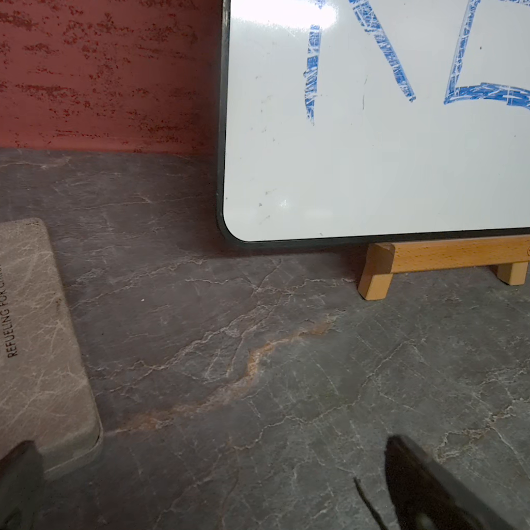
Operator: which way to nudge the arm for the grey flat case at (5, 347), left or right
Robot: left
